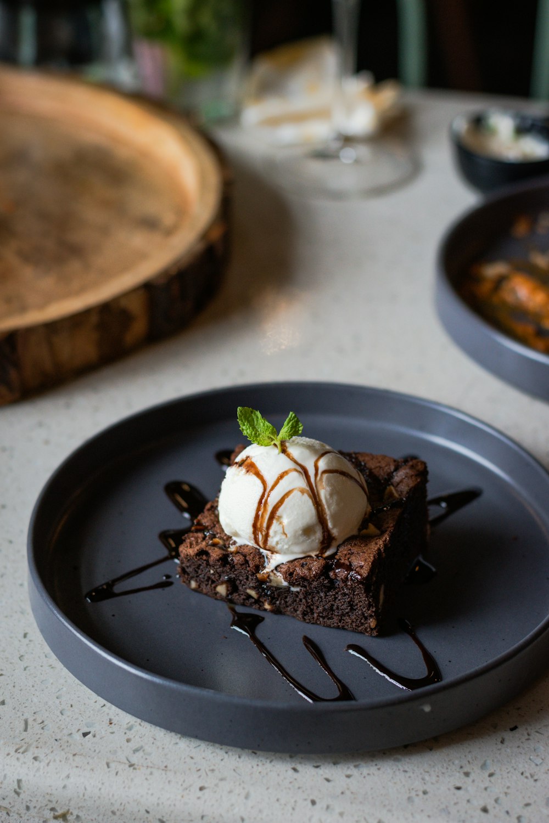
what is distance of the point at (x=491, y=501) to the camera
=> 57.9 centimetres
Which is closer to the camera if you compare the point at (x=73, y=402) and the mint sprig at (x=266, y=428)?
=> the mint sprig at (x=266, y=428)
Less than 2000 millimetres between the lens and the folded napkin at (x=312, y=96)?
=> yes
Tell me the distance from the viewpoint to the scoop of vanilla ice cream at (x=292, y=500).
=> 50.6 centimetres
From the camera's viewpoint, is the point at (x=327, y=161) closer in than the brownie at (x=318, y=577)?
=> no
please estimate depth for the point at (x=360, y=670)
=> 50.1 centimetres
